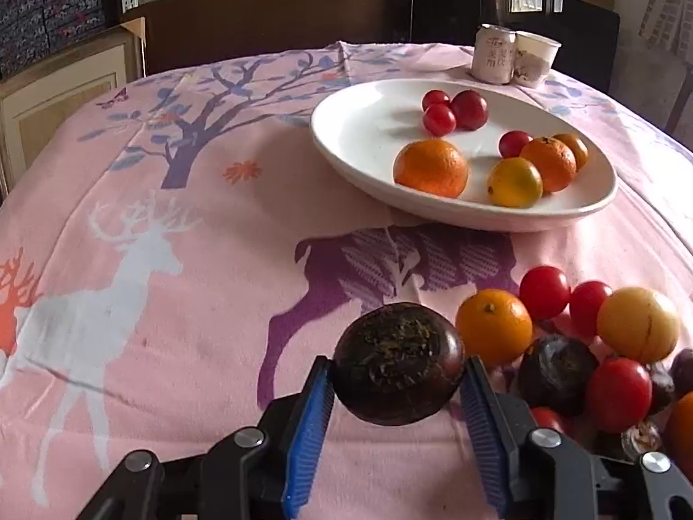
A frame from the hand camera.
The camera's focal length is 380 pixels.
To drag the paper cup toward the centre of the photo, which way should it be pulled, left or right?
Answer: Left
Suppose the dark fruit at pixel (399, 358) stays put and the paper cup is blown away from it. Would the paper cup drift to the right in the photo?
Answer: Yes
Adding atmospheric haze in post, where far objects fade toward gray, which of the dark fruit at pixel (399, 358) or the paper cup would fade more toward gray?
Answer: The paper cup
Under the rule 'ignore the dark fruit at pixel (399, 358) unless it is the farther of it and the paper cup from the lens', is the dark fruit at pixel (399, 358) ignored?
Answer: Yes
